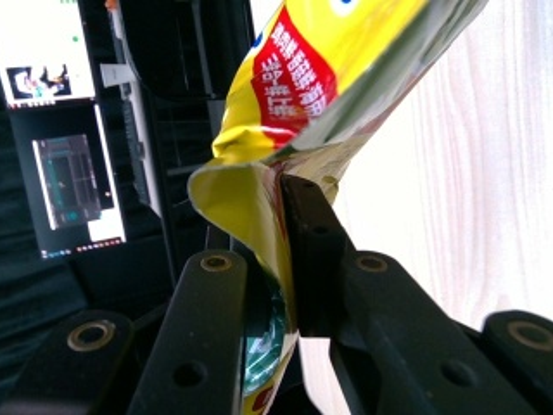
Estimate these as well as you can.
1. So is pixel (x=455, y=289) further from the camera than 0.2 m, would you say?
yes
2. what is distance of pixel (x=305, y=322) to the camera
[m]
0.083 m
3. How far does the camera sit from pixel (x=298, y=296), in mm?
83 mm
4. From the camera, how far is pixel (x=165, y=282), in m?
1.929 m
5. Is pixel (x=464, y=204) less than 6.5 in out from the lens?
no
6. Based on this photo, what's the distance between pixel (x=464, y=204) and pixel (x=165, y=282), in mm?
1839 mm
